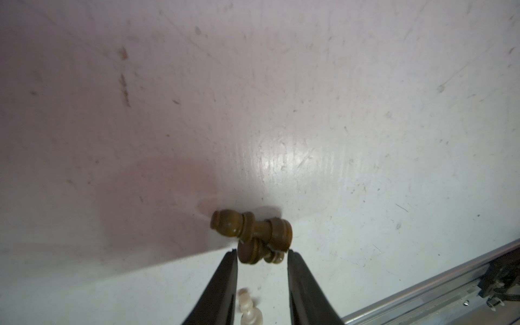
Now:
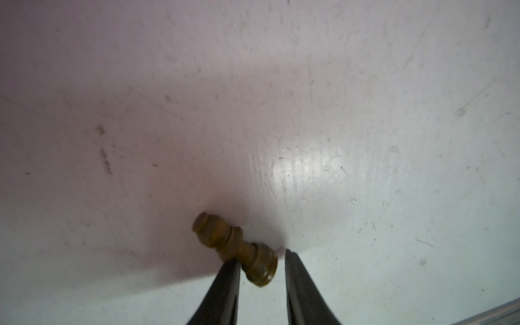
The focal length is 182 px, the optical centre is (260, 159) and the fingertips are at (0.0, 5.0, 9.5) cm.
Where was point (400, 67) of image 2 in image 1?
[401, 37]
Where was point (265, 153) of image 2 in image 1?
[282, 103]
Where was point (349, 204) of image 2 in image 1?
[347, 165]
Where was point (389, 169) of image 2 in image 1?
[382, 134]
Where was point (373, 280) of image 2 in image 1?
[358, 241]
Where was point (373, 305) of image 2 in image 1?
[356, 265]
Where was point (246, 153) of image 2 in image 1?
[264, 102]
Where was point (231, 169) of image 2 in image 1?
[249, 116]
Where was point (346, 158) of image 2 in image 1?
[350, 119]
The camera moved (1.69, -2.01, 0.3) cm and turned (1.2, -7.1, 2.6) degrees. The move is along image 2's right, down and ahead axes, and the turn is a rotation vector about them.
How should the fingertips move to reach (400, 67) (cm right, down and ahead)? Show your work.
In image 1: (401, 37)
Lens distortion: small
With the camera's turn undone = (401, 37) rotated by (-1.2, 7.1, -2.6) degrees = (432, 22)
Parallax in y = 22 - 67 = -45 px
Pixels from centre = 22 - 159 = -137 px
Depth = (focal length * move down - pixels from centre * move ahead) / parallax = (182 * (-2.01) - (-137) * 0.3) / (-45) = (-365.82 - (-41.1)) / (-45) = -324.72 / (-45) = 7.2 cm
Right of the camera: about 5.5 cm
Down from the camera: about -3.4 cm
From the fingertips = (right, down, depth) - fingertips = (5.5, -3.4, 7.2) - (0.0, 5.0, 9.5) = (5.5, -8.4, -2.3) cm
If I closed now, would that point be between the fingertips? no
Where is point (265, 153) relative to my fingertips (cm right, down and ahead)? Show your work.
In image 1: (282, 103)
Lens distortion: small, but non-square pixels can throw off triangulation
Depth by eye: about 7.8 cm
Right of the camera = (x - centre x) * depth / focal length = (265 - 260) * 7.8 / 182 = 0.2 cm
Down from the camera = (y - centre y) * depth / focal length = (153 - 159) * 7.8 / 182 = -0.3 cm
From the fingertips = (right, down, depth) - fingertips = (0.2, -0.3, 7.8) - (0.0, 5.0, 9.5) = (0.2, -5.3, -1.7) cm
If I closed now, would that point be between the fingertips? no
